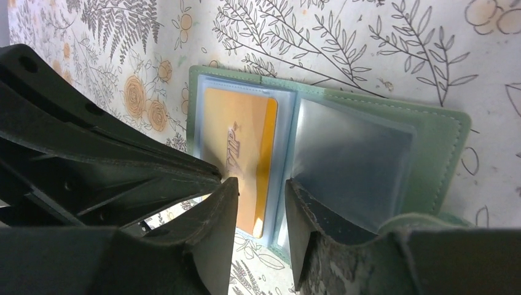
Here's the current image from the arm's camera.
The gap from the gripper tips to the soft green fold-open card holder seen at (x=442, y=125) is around nine centimetres.
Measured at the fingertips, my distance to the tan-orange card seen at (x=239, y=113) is four centimetres.
